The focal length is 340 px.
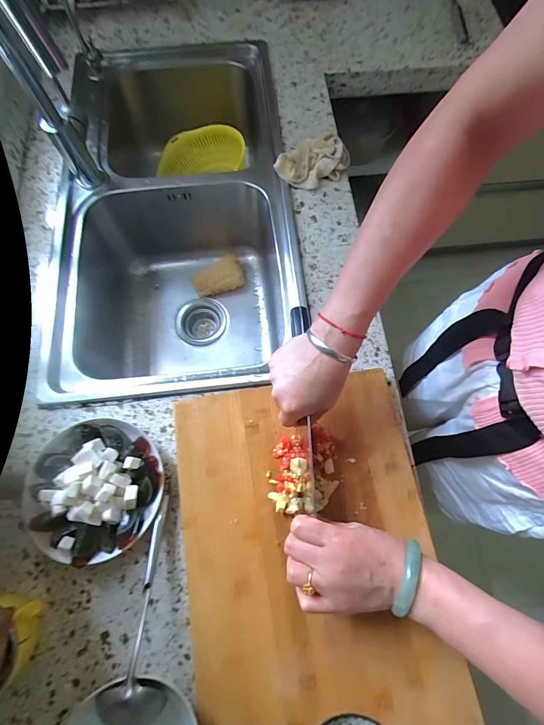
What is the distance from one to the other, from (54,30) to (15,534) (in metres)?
0.967

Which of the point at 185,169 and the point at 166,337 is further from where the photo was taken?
the point at 185,169

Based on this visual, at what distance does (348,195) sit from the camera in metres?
0.598

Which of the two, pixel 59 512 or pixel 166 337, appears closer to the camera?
pixel 59 512

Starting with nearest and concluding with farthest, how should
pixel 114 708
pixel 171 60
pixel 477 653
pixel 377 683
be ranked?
pixel 477 653 → pixel 114 708 → pixel 377 683 → pixel 171 60

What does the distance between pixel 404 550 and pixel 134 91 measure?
0.946m

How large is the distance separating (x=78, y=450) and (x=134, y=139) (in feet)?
2.420

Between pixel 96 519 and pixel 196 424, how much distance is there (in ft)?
0.513

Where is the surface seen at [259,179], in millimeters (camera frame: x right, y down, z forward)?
(-23, -325, 603)

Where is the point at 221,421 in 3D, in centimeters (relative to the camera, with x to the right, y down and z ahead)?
(-6.6, 7.8, 44.7)

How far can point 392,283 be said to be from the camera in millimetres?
321

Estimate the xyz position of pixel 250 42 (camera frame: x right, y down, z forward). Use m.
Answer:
(-0.044, -0.666, 0.707)

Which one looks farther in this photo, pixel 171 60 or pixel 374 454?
pixel 171 60

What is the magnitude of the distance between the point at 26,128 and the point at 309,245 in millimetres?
564

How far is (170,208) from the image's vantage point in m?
0.656

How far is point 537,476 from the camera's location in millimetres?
341

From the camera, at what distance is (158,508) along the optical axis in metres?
0.419

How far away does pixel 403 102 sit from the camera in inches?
34.85

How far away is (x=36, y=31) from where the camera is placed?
310 mm

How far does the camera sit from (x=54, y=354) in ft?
1.657

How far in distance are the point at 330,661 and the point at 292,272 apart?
1.688 feet

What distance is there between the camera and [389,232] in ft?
0.976

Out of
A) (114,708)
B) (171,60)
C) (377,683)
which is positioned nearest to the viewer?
(114,708)
